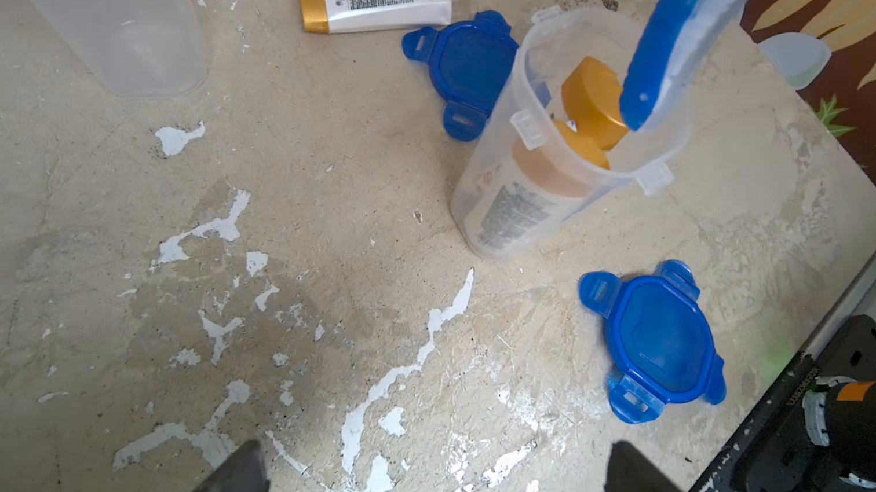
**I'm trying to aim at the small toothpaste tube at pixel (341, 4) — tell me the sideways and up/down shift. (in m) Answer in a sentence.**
The move is 0.071m to the left and 0.107m up.

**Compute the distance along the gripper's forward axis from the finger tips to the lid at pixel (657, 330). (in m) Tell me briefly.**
Still 0.166m.

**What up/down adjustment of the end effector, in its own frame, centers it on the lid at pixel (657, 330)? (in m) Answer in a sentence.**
In the gripper frame, the vertical correction needed to align with the lid at pixel (657, 330) is 0.093m down.

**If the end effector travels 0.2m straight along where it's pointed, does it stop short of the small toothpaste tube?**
yes

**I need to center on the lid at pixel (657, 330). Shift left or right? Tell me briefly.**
Looks like right.

